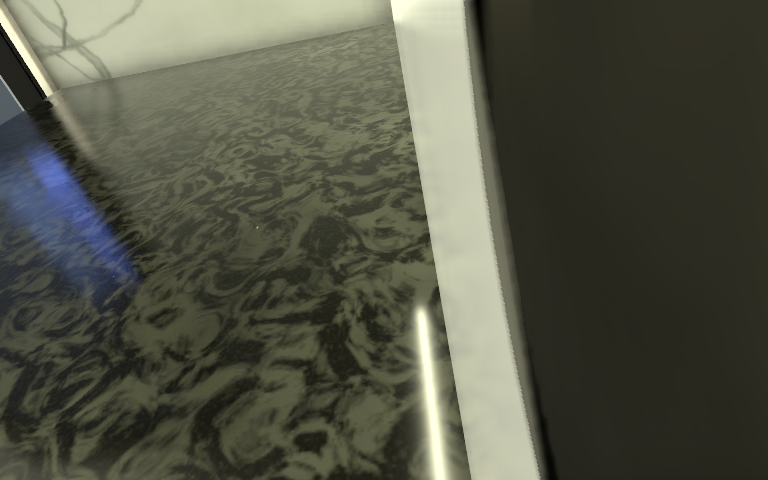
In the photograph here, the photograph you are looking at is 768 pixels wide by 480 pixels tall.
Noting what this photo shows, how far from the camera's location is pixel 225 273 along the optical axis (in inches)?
11.16

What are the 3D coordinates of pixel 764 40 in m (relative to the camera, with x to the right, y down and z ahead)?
(0.108, -0.057, 0.128)

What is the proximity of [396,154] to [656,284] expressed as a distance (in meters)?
0.219

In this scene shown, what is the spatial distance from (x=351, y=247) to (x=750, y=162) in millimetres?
197

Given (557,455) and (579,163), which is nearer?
(579,163)

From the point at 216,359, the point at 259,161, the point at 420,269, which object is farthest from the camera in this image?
the point at 259,161

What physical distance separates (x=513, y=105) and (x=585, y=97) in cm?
18.3

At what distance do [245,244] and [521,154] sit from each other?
275 millimetres

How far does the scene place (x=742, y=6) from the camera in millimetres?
134

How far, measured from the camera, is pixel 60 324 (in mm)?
273

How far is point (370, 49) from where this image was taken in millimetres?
655

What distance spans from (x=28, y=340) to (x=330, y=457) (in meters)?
0.211

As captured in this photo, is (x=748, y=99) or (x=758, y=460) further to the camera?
(x=758, y=460)

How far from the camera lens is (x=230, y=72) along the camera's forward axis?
0.697 metres

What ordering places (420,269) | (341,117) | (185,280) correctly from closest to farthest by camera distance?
(420,269)
(185,280)
(341,117)

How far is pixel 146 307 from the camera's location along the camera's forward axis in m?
0.271

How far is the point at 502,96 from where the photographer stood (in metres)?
0.479

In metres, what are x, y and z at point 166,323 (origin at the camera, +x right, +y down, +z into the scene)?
(-0.124, 0.047, 0.256)

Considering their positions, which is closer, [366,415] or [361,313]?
[366,415]

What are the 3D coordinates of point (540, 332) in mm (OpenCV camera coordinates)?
(165, 97, 473)

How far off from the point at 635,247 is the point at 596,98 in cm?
8.4

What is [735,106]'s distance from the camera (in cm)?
14.3

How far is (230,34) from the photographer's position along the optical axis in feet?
2.563
